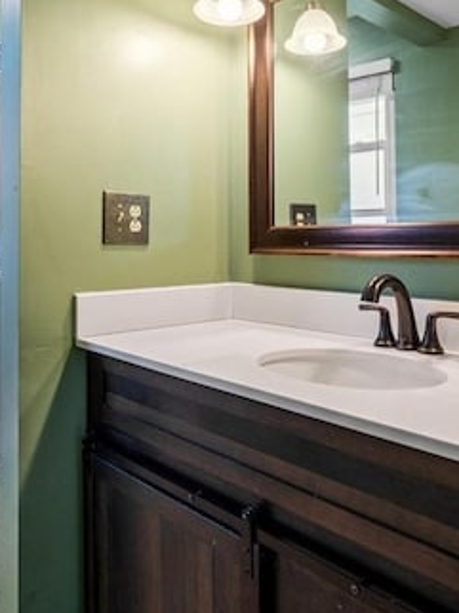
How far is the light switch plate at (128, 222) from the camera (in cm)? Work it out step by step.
Opposite edges: (125, 193), (125, 246)
True span ≈ 13.7 cm
Span in pixels = 246 - 193 = 53 px
Focal length ≈ 540 px
Distance from the camera = focal length · true span / span in pixels = 540 · 13.7 / 53 = 139.6 cm
